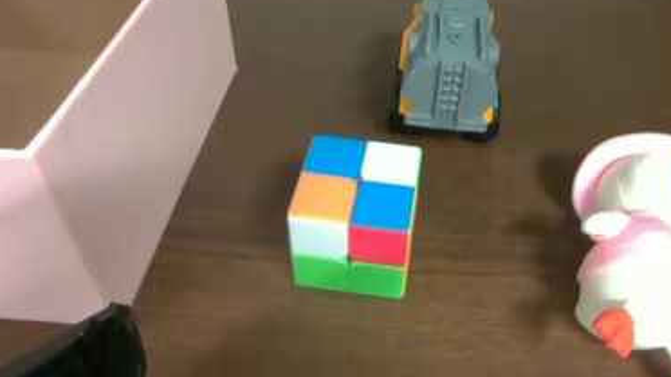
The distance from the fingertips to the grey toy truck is 22 centimeters.
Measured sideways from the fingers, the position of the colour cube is 3 centimeters left.
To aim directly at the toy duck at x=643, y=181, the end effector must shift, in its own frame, down.
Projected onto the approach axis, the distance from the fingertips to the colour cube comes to 14 centimeters.
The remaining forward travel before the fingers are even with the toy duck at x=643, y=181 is 17 centimeters.
